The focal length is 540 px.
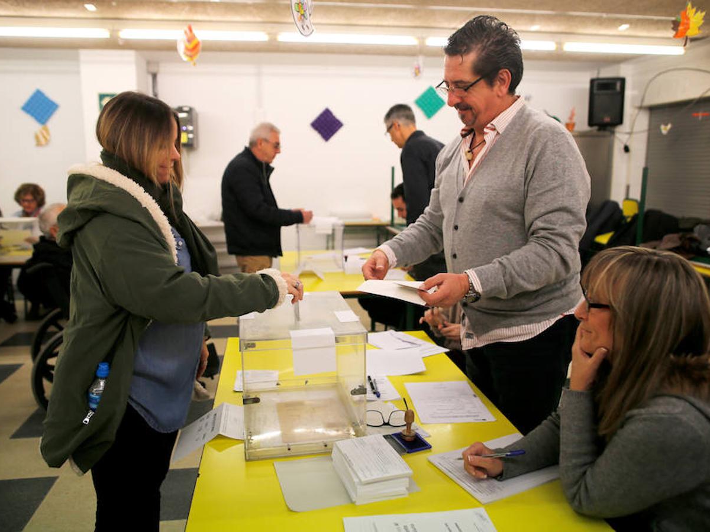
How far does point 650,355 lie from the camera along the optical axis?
39.2 inches

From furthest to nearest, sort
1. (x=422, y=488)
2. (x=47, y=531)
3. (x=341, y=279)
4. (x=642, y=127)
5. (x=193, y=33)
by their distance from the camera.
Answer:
(x=642, y=127), (x=193, y=33), (x=341, y=279), (x=47, y=531), (x=422, y=488)

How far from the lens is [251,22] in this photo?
5.26 meters

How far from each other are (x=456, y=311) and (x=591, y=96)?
18.3 feet

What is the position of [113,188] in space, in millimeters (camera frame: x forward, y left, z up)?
(1174, 529, 170)

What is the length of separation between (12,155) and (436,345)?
623 centimetres

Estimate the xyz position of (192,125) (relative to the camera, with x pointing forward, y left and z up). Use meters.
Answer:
(6.39, 1.94, 1.67)

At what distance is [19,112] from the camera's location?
20.4ft

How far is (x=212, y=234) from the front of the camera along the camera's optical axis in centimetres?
638

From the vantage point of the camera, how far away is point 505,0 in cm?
455

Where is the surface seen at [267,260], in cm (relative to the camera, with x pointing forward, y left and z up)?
(388, 64, 4)

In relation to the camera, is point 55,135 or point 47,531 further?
point 55,135

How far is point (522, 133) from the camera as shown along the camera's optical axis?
58.2 inches

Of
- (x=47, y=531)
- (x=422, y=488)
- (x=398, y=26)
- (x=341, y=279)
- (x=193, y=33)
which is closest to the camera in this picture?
(x=422, y=488)

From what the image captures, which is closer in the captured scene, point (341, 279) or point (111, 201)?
point (111, 201)

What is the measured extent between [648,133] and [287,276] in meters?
6.72

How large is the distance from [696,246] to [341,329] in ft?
12.3

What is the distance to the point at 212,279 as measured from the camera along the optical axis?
1.26 metres

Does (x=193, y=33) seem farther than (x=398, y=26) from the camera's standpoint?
No

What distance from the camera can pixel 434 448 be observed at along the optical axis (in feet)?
4.23

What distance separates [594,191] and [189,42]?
5207 millimetres

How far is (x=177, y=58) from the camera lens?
6.42 metres

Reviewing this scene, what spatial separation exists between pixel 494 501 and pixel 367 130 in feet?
20.4
